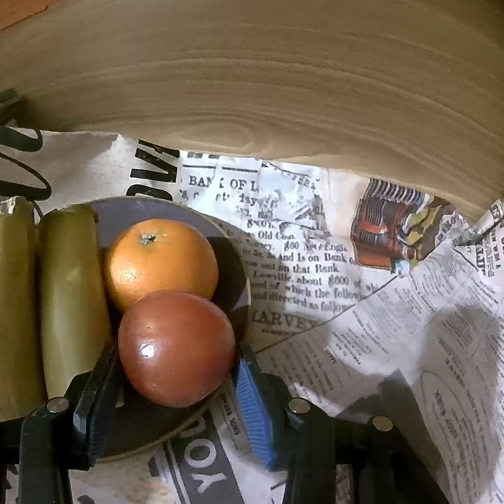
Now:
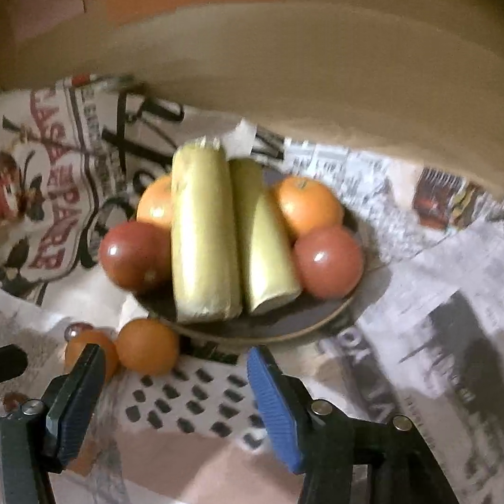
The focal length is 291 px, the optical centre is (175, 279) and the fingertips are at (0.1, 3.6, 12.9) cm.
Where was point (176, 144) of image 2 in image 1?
[41, 176]
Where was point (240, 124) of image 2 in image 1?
[117, 142]
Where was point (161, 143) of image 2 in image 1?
[25, 175]
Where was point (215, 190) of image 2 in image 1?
[2, 274]
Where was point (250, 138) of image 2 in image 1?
[130, 157]
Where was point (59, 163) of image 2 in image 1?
out of view
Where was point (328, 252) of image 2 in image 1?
[160, 342]
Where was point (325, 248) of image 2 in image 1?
[156, 337]
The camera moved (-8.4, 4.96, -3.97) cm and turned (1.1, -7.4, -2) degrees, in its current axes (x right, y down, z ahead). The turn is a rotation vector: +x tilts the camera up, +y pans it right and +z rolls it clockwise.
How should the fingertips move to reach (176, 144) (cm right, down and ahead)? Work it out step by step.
Match in image 1: (41, 176)
Lens distortion: too large to triangulate
Depth by eye ≈ 27.8 cm
Right of the camera ≈ 0.1 cm
Down from the camera ≈ -14.0 cm
Offset = (right, down, depth) − fingertips = (0.1, -14.0, 27.8) − (0.1, 3.6, 12.9) = (0.0, -17.6, 14.9) cm
Is that point where the fingertips would close? no
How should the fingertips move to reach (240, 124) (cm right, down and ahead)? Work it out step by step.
Match in image 1: (117, 142)
Lens distortion: too large to triangulate
Depth by eye ≈ 27.0 cm
Right of the camera ≈ 7.0 cm
Down from the camera ≈ -16.4 cm
Offset = (right, down, depth) − fingertips = (7.0, -16.4, 27.0) − (0.1, 3.6, 12.9) = (6.9, -20.0, 14.1) cm
Is that point where the fingertips would close? no
